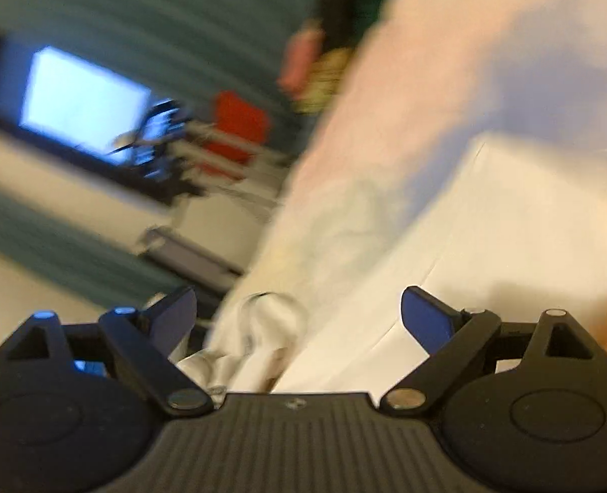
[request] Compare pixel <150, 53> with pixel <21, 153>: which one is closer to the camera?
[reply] Going with pixel <150, 53>.
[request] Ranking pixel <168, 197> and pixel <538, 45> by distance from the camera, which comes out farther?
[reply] Looks like pixel <168, 197>.
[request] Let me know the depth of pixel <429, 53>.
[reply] 0.38 m from the camera.
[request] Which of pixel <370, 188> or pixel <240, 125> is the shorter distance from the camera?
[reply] The closer one is pixel <370, 188>.
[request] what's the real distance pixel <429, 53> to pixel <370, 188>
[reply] About 0.18 m.
